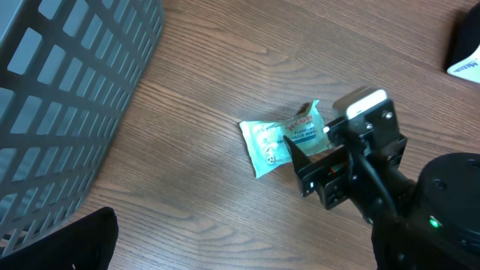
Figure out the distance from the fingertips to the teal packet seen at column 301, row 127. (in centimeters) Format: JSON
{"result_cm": 28}
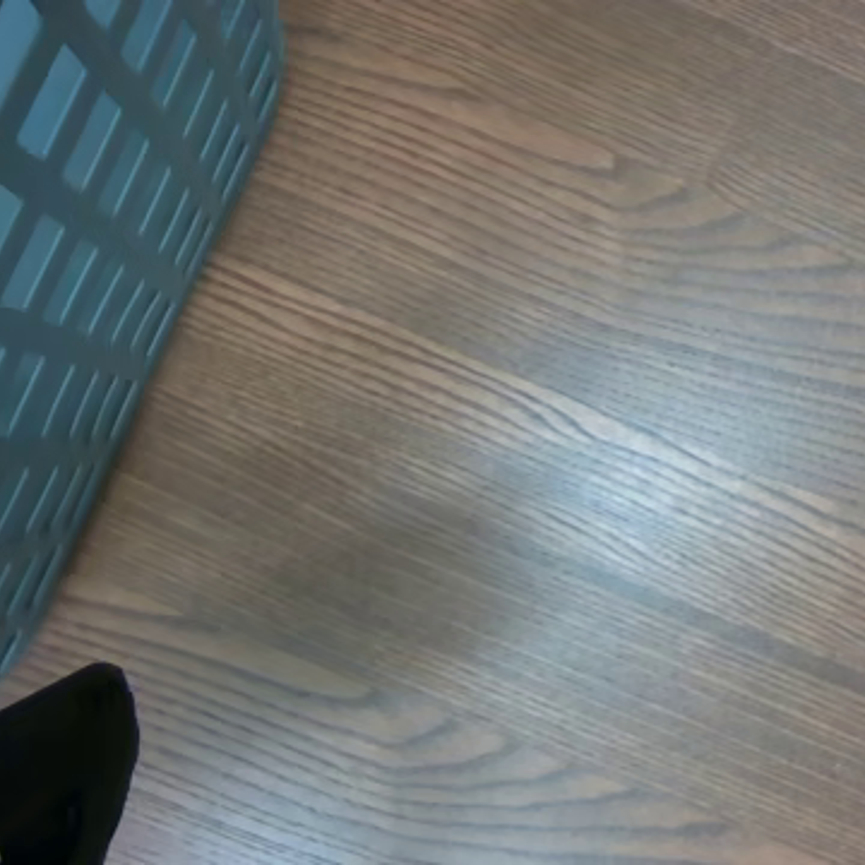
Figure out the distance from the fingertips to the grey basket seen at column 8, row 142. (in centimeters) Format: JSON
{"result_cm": 18}
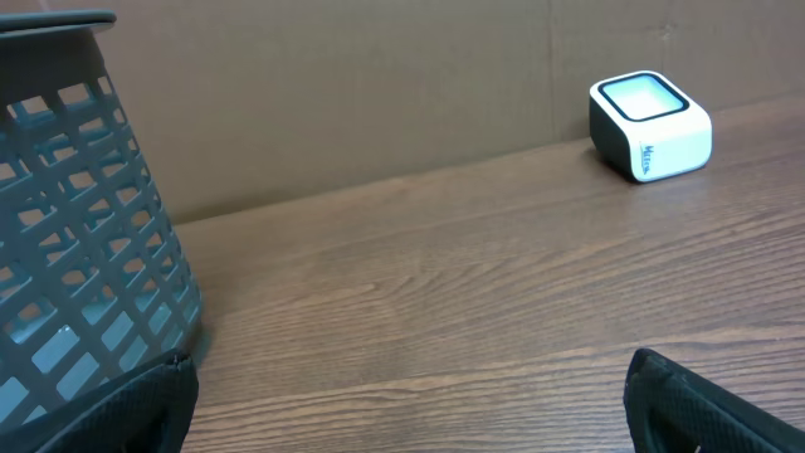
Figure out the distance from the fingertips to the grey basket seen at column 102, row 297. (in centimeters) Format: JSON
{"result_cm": 26}
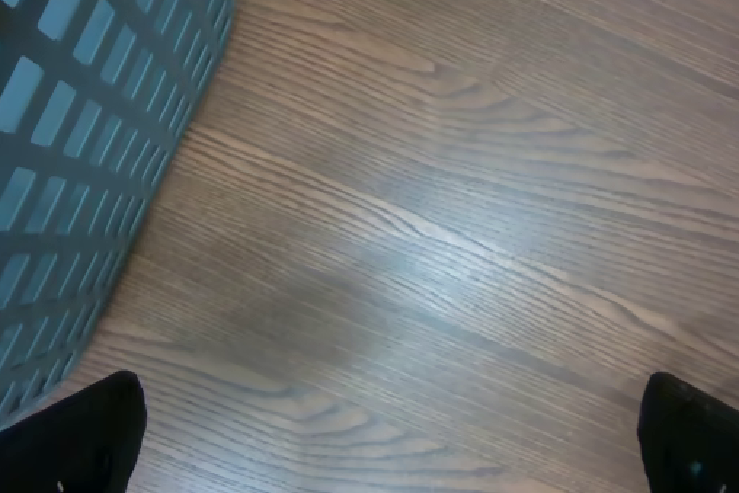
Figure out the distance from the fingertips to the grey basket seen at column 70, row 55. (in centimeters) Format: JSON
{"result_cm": 18}
